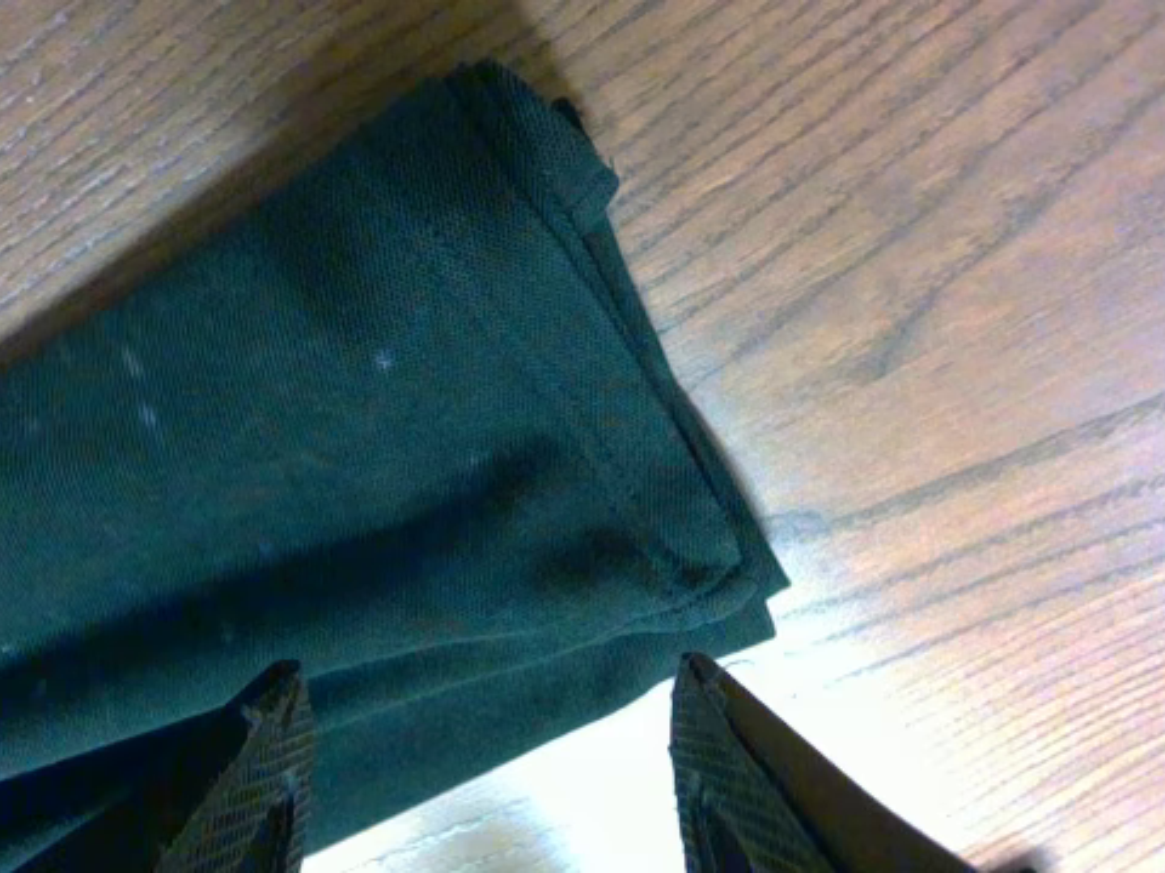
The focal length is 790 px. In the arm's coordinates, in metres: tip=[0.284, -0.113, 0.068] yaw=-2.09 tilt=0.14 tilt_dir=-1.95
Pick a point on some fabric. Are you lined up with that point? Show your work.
Fabric: at (350, 461)
Spot straight below the gripper: (436, 452)
Offset right in the image ≈ -0.017 m
Offset up in the image ≈ -0.002 m
Image right, in the arm's axes = (cos(yaw), sin(yaw)) = (cos(-2.09), sin(-2.09)) = (-0.496, -0.868)
Image up, in the arm's axes = (-sin(yaw), cos(yaw)) = (0.868, -0.496)
Move = offset right × image right + offset up × image up = -0.017 × (-0.496, -0.868) + (-0.002) × (0.868, -0.496) = (0.007, 0.016) m
Target = tip + move = (0.284, -0.113) + (0.007, 0.016) = (0.291, -0.097) m
Distance to move = √(0.007² + 0.016²) = 0.017 m
Lined up (within 0.02 m)? 0.017 < 0.02, so yes
